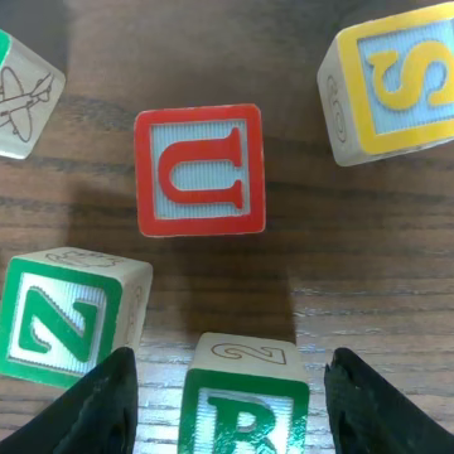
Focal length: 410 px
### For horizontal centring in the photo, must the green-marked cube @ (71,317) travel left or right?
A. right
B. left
A

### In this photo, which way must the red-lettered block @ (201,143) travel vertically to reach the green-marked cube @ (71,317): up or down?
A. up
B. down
B

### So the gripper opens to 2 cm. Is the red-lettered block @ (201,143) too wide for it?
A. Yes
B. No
A

